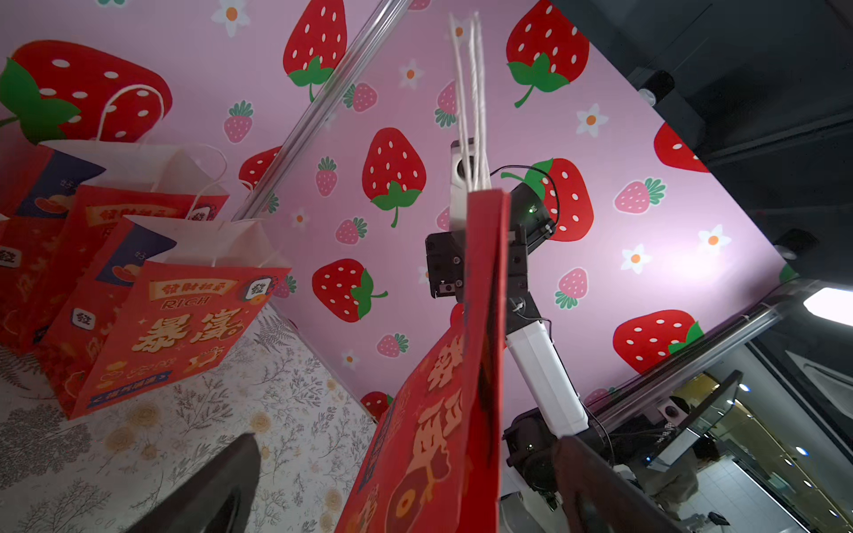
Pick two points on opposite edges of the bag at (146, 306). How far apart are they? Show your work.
Physical size ~ 26.0 cm
Opposite edges: (92, 263), (218, 363)
Size in pixels = sqrt((218 - 92)**2 + (363 - 263)**2) = 161 px
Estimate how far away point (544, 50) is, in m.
0.614
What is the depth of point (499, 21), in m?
0.629
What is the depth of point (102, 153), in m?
0.370
